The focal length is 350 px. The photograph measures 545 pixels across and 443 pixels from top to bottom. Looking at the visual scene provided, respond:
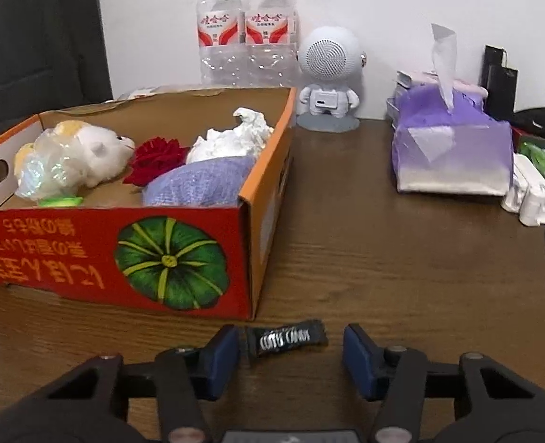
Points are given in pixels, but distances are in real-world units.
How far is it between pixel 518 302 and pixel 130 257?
8.90 inches

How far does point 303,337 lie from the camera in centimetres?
16.6

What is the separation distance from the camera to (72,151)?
0.292 meters

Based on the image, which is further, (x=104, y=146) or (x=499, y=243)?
(x=104, y=146)

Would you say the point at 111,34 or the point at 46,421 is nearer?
the point at 46,421

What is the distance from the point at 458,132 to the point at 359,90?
0.791 feet

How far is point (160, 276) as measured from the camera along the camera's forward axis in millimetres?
167

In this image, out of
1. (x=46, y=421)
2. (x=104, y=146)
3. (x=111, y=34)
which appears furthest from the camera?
(x=111, y=34)

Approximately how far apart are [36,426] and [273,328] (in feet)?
0.434

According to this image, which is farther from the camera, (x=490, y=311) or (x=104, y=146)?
(x=104, y=146)

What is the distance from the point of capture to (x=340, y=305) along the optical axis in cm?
18.9

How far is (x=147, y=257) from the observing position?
16.0 centimetres

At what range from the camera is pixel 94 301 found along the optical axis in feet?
0.629

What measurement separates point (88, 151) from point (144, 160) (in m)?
0.083

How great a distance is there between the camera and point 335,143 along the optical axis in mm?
393

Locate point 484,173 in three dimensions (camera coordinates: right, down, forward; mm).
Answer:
(172, -42, 250)

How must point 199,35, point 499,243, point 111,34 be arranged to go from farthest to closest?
1. point 111,34
2. point 199,35
3. point 499,243

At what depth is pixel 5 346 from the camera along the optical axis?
0.162 m

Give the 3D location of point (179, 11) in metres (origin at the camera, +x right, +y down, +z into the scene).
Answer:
(-0.138, -0.309, 0.437)

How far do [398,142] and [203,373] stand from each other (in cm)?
24.1

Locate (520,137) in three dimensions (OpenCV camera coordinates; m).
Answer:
(0.306, -0.113, 0.352)

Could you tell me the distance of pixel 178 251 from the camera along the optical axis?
0.507 ft

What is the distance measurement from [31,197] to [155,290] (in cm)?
18.3
